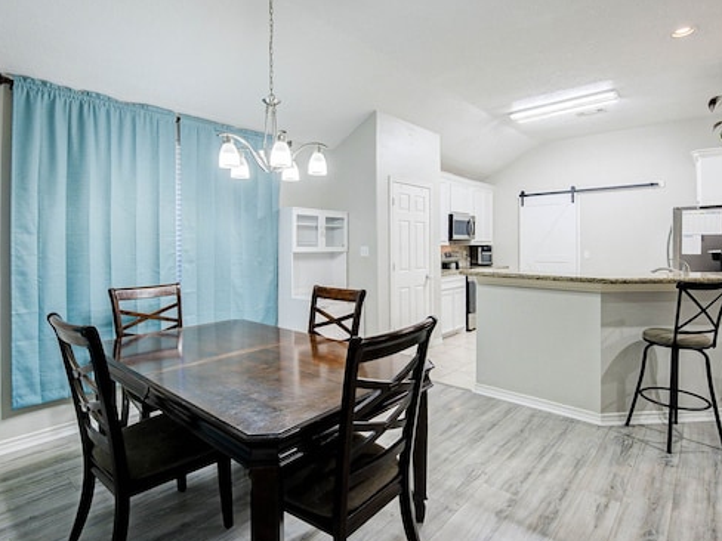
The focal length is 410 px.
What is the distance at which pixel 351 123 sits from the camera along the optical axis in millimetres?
4334

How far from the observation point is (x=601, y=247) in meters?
5.97

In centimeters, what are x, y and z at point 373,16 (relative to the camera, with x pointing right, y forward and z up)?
(9, 286, 180)

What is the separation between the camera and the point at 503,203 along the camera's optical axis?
6.89 m

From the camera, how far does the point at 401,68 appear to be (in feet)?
12.1

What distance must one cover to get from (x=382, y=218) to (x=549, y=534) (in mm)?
3122

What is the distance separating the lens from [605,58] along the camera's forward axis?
3456mm

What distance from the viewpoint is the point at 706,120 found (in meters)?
5.08

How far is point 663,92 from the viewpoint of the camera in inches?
170

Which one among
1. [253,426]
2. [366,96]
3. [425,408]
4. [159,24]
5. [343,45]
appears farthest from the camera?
[366,96]

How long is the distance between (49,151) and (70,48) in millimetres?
684

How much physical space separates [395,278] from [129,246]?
2.58 m

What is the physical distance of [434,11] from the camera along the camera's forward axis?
2.77m

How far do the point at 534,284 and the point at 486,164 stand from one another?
3852mm

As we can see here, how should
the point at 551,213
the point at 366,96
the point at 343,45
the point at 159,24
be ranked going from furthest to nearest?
the point at 551,213
the point at 366,96
the point at 343,45
the point at 159,24

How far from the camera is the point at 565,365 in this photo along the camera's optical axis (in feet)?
10.0

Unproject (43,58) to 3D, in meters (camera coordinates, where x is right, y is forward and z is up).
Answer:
(-2.01, 2.63, 1.35)

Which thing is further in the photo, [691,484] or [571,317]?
[571,317]

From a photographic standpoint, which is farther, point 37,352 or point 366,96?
point 366,96

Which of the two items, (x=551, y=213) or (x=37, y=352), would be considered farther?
(x=551, y=213)

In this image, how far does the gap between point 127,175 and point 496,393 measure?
3413 mm

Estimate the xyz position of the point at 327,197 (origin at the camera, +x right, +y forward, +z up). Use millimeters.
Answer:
(-384, 4777, 860)

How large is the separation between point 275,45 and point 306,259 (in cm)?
218
